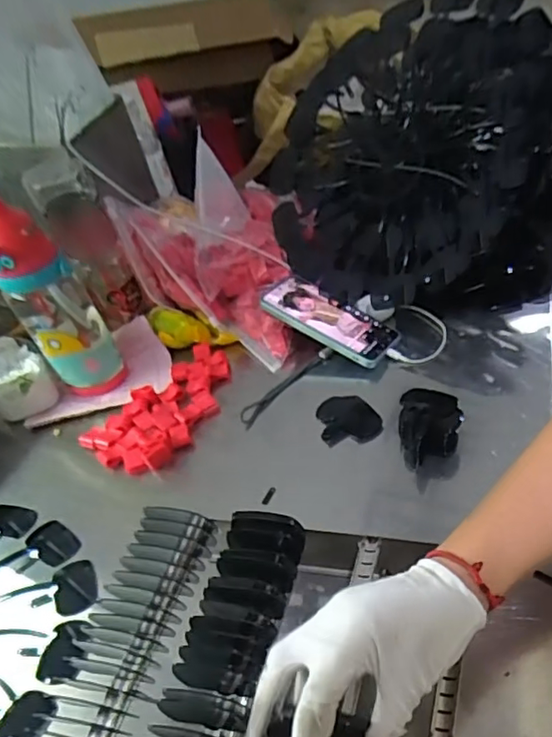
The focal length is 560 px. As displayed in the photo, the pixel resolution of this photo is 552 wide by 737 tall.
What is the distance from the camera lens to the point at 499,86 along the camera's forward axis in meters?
0.76

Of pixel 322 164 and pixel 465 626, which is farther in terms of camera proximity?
pixel 322 164

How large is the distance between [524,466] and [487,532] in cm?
5.5

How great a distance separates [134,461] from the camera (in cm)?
65.4

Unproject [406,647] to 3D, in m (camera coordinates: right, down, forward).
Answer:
(0.073, 0.160, 0.291)

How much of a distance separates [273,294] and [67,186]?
234 mm

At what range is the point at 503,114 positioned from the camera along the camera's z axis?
0.75 m

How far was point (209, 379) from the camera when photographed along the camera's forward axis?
0.74 meters

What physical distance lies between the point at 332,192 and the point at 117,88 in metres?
0.34

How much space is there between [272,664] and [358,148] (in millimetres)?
639

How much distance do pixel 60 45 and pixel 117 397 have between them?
1.408 feet

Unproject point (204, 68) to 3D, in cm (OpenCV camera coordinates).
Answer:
(-7.7, -40.2, 105.4)

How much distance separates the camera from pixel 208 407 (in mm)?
699

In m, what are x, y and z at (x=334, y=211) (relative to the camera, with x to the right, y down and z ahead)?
(0.090, -0.183, 0.829)

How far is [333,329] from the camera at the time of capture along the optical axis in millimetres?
714

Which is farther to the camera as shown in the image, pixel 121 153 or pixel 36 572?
pixel 121 153

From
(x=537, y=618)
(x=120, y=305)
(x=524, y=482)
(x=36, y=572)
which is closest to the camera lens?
(x=524, y=482)

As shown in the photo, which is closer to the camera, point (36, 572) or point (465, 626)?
point (465, 626)

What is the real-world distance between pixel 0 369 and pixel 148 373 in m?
0.15

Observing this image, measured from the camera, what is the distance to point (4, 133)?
2.754 ft

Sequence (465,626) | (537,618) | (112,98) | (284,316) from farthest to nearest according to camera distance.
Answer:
(112,98) → (284,316) → (537,618) → (465,626)

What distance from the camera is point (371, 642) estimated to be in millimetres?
289

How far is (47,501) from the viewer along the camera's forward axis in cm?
66.2
